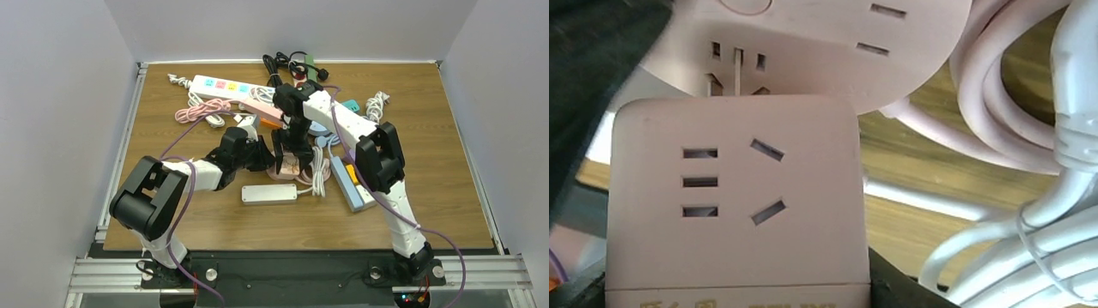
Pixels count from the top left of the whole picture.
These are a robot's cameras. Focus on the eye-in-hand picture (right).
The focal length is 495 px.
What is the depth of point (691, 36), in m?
0.14
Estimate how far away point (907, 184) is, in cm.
23.3
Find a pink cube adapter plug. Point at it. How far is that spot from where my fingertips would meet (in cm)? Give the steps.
Where the fingertips would meet: pixel (745, 249), depth ≈ 14.9 cm
Pink cube adapter plug: pixel (739, 219), depth ≈ 11.0 cm
Forward = object depth − fingertip depth = 11.0 − 14.9 = -3.9 cm
Right of the fingertips ≈ 0.0 cm
Down from the fingertips ≈ -1.2 cm
Total distance = √(forward² + right² + down²) = √((-3.9)² + 0.0² + (-1.2)²) = 4.1 cm
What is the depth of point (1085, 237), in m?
0.14
